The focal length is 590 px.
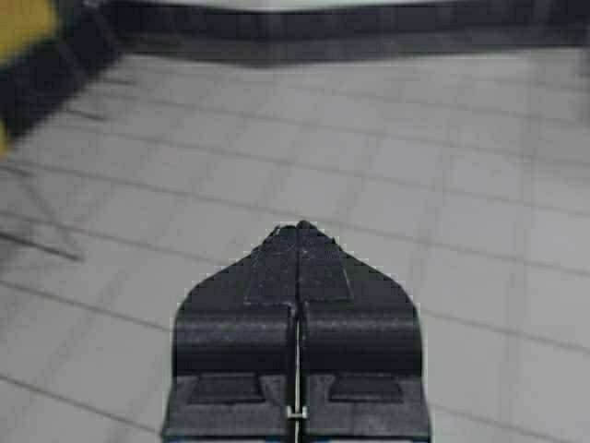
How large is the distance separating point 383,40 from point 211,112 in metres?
0.926

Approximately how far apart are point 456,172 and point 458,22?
3.541 ft

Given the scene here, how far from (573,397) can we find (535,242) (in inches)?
20.06

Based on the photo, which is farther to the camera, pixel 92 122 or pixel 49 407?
pixel 92 122

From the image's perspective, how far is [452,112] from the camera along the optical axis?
7.533 ft

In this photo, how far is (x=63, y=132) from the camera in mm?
2374

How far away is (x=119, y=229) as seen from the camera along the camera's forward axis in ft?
6.229

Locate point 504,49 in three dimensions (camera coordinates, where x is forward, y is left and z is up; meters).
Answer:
(2.673, -0.817, 0.711)

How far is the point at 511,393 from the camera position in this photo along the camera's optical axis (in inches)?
53.61

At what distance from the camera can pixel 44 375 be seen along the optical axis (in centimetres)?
154.4

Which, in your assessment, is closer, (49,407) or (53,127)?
(49,407)

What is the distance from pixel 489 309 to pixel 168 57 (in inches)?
77.60

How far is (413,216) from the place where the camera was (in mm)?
1851

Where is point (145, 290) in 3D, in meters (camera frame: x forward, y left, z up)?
(1.688, 0.500, -0.233)

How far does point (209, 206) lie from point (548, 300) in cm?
106.9

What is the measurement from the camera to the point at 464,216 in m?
1.835

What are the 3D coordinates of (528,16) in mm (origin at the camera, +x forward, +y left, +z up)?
(2757, -954, 888)

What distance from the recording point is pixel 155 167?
7.034 feet

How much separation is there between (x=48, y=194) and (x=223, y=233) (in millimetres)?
683

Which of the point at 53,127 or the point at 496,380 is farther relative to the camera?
the point at 53,127

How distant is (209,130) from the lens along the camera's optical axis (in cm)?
231.0
